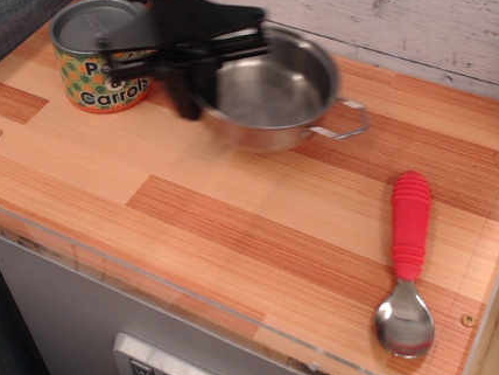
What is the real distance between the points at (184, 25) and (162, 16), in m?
0.014
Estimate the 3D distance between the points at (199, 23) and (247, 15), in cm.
3.1
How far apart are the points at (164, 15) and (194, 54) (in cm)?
3.9
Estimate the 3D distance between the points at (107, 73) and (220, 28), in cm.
7.4
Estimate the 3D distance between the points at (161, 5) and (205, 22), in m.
0.036
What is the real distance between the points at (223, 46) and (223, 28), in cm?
1.9
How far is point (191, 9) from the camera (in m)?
0.394
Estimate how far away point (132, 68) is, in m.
0.426
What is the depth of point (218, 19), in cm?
41.7
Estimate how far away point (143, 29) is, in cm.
41.8
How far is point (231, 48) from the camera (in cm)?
42.9
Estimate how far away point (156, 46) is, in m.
0.410
